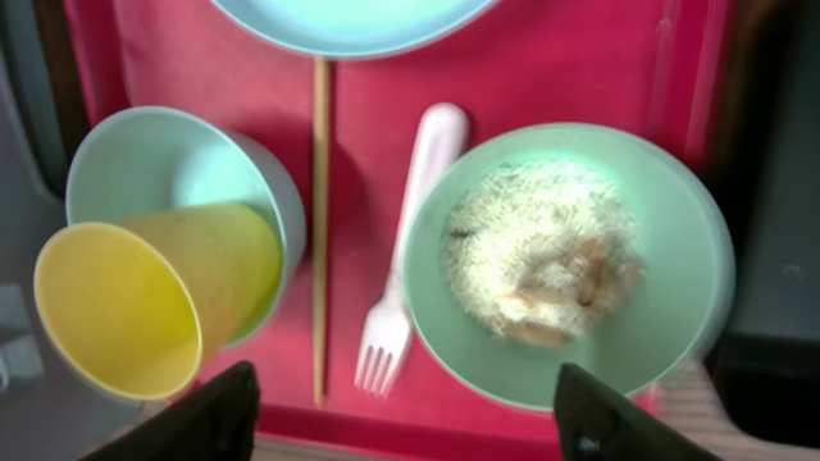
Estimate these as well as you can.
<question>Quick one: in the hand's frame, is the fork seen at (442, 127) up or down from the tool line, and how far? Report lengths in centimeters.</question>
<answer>3.4 cm up</answer>
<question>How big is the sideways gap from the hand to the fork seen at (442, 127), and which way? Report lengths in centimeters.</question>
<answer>1.6 cm right</answer>
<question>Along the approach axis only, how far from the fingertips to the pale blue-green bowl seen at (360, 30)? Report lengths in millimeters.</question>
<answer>137 mm</answer>
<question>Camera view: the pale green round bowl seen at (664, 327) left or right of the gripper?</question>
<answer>Right</answer>
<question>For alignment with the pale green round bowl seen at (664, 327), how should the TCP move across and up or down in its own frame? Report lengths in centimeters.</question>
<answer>10.6 cm right, 3.6 cm down</answer>
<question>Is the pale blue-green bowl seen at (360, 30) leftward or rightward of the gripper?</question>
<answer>Left</answer>
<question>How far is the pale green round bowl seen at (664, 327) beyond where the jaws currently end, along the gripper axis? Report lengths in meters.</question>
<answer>0.067 m</answer>
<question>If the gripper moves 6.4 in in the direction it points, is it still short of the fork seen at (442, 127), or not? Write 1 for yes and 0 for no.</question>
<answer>0</answer>
